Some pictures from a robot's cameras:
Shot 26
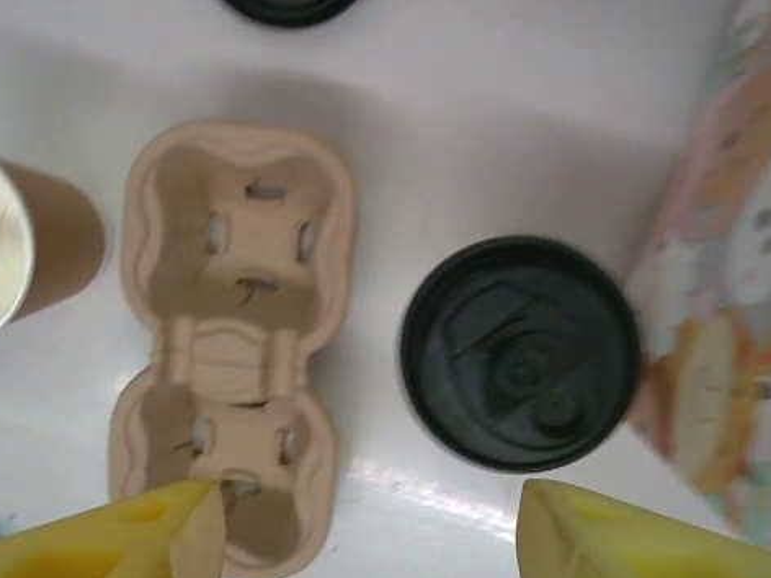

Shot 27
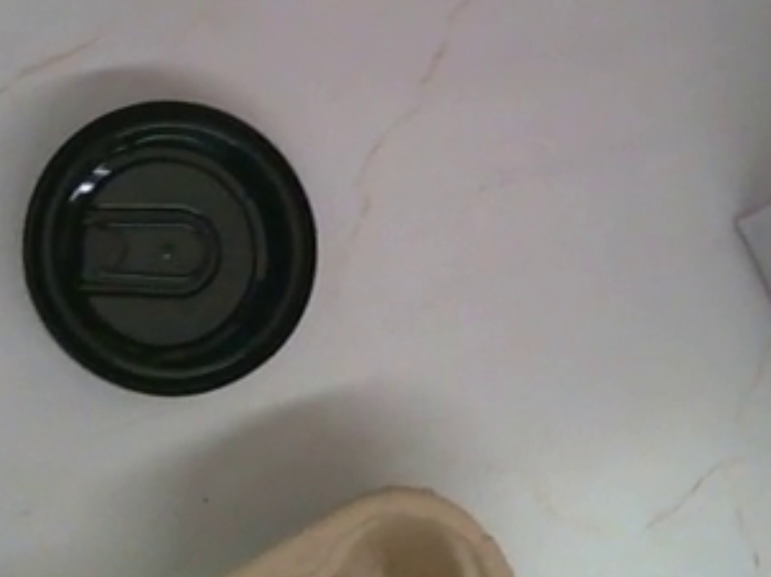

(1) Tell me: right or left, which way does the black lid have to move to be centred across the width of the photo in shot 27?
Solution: right
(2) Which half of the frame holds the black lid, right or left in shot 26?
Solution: right
